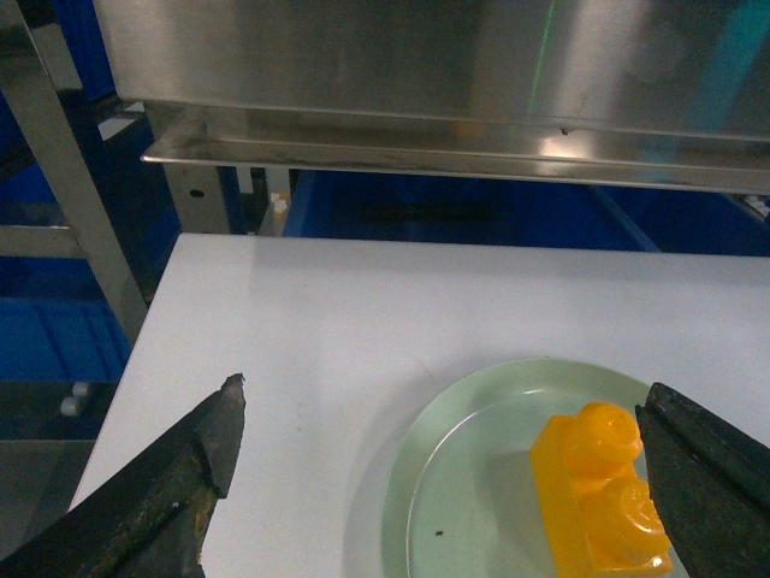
Q1. Report the horizontal and vertical correction that brings the gripper in line with the green plate. Measure in centimeters.
A1. right 2.0 and down 11.9

Q2. What depth would a depth sensor at the camera report for the green plate? Measure in centimeters. Just the number.
A2. 21.1

